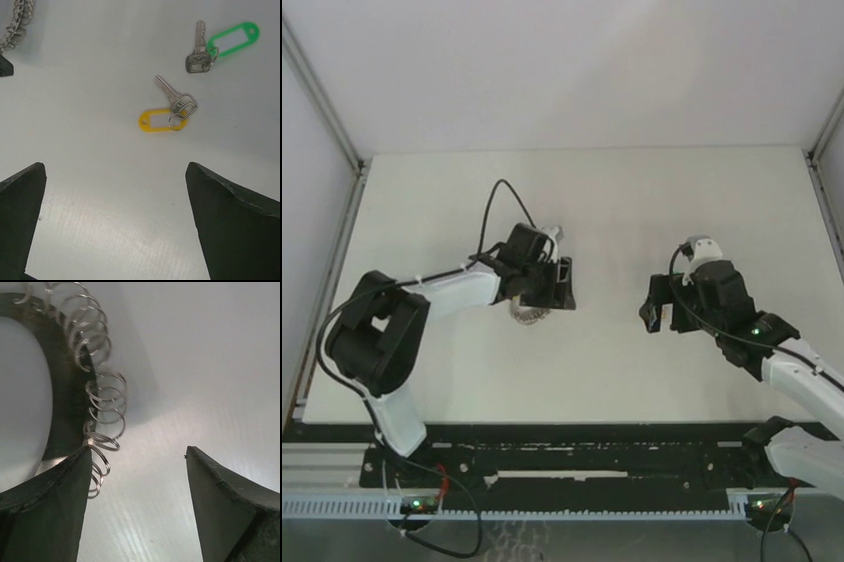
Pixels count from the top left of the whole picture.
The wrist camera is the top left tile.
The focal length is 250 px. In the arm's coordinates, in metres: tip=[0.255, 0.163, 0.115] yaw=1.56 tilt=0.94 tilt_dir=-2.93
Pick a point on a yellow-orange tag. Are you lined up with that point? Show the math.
Yellow-orange tag: at (169, 111)
Spot straight below the gripper: (147, 158)
Error right in the image ≈ 0.023 m
Error up in the image ≈ 0.046 m
Image right, in the arm's axes = (cos(yaw), sin(yaw)) = (cos(1.56), sin(1.56)) = (0.011, 1.000)
Image up, in the arm's axes = (-sin(yaw), cos(yaw)) = (-1.000, 0.011)
Move = error right × image right + error up × image up = 0.023 × (0.011, 1.000) + 0.046 × (-1.000, 0.011) = (-0.046, 0.024) m
Goal = tip + move = (0.255, 0.163) + (-0.046, 0.024) = (0.209, 0.187) m
Length of the move = √((-0.046)² + 0.024²) = 0.052 m
Lined up (within 0.02 m)? 0.052 ≥ 0.02, so no
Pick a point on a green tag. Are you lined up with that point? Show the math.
Green tag: at (219, 44)
Spot straight below the gripper: (147, 158)
Error right in the image ≈ 0.070 m
Error up in the image ≈ 0.109 m
Image right, in the arm's axes = (cos(yaw), sin(yaw)) = (cos(1.56), sin(1.56)) = (0.011, 1.000)
Image up, in the arm's axes = (-sin(yaw), cos(yaw)) = (-1.000, 0.011)
Move = error right × image right + error up × image up = 0.070 × (0.011, 1.000) + 0.109 × (-1.000, 0.011) = (-0.108, 0.071) m
Goal = tip + move = (0.255, 0.163) + (-0.108, 0.071) = (0.147, 0.234) m
Length of the move = √((-0.108)² + 0.071²) = 0.129 m
Lined up (within 0.02 m)? 0.129 ≥ 0.02, so no
